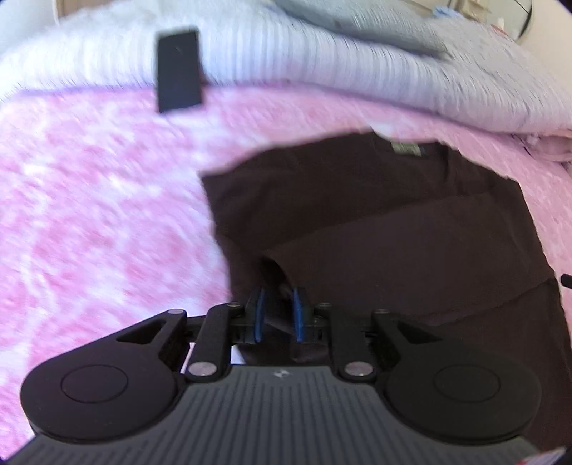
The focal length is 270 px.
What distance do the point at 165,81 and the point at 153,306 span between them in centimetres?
34.6

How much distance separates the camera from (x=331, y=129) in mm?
365

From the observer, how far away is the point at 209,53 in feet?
1.171

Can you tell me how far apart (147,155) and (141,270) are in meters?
0.163

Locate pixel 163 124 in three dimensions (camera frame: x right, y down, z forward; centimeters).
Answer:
(-17.3, -15.7, 33.5)

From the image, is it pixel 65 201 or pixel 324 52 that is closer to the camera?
pixel 65 201

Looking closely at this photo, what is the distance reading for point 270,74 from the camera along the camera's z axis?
0.396 meters

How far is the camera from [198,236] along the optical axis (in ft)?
0.786

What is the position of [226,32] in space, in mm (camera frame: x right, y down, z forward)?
(-97, -339, 349)

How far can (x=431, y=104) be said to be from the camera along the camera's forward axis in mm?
445

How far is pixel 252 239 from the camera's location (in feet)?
0.769

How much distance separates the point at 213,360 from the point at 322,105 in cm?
42.5

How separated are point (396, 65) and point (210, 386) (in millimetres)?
545

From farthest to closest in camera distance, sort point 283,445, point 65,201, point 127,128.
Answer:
point 127,128 → point 65,201 → point 283,445

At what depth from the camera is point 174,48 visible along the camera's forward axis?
338 millimetres

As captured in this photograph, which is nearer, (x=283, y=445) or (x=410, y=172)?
(x=283, y=445)

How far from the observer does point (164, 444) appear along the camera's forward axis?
1.39 inches

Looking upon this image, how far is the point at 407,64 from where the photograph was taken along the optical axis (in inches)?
15.74

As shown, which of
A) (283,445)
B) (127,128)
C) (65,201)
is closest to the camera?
(283,445)

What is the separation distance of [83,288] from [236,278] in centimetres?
14.7

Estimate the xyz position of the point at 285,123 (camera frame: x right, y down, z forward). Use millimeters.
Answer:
(1, -156, 359)

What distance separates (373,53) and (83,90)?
0.561 m

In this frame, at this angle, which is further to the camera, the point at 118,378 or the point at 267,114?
the point at 267,114
